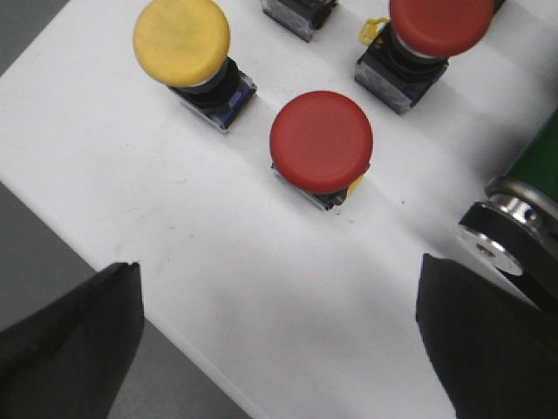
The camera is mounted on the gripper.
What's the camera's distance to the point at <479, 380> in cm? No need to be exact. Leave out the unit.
9

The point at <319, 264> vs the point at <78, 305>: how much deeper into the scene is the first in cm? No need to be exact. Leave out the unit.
14

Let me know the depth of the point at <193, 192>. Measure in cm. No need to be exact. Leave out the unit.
23

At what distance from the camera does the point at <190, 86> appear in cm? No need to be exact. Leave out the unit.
18

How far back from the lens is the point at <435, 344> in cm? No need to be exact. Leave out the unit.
11

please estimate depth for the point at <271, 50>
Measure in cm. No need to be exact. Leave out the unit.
24

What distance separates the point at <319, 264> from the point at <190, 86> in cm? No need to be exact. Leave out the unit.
11

